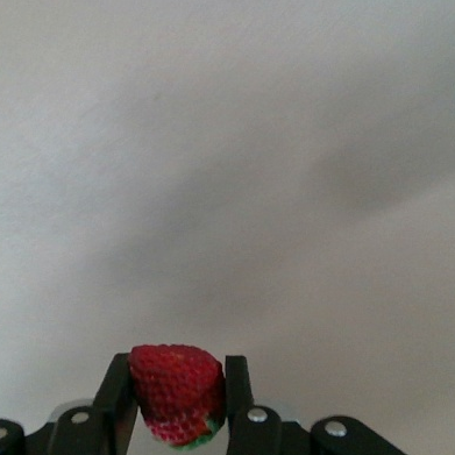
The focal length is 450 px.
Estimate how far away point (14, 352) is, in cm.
32.7
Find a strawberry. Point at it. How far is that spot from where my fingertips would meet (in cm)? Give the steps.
Where the fingertips would meet: at (180, 377), depth ≈ 16.4 cm
Strawberry: at (179, 381), depth ≈ 14.2 cm
Ahead = object depth − fingertip depth = 14.2 − 16.4 = -2.2 cm
Right of the fingertips ≈ 0.1 cm
Down from the fingertips ≈ -0.7 cm
Total distance = √(ahead² + right² + down²) = √((-2.2)² + 0.1² + (-0.7)²) = 2.3 cm
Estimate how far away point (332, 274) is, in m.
0.26
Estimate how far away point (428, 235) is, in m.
0.24
